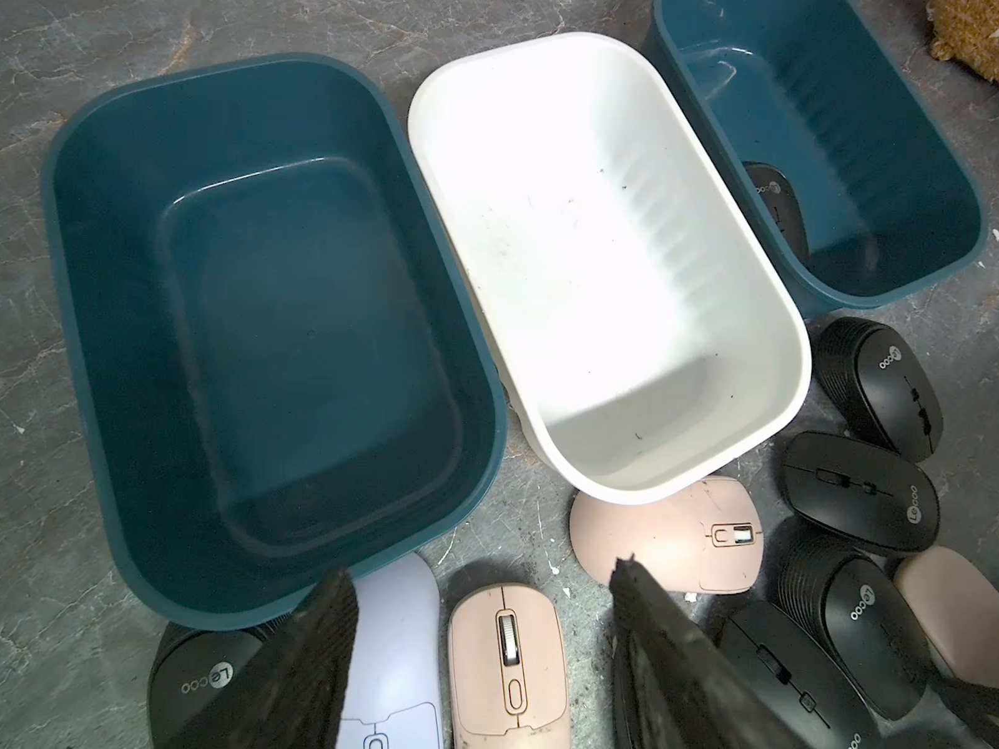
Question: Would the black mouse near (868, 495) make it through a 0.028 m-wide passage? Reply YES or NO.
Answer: NO

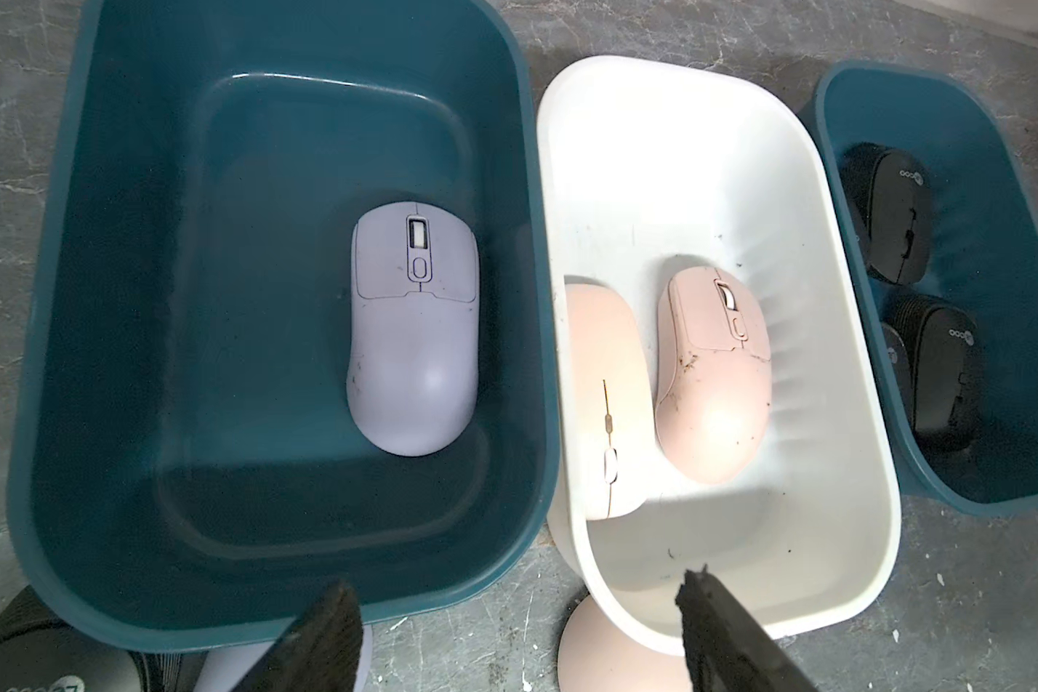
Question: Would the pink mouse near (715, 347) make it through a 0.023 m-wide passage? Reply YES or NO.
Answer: NO

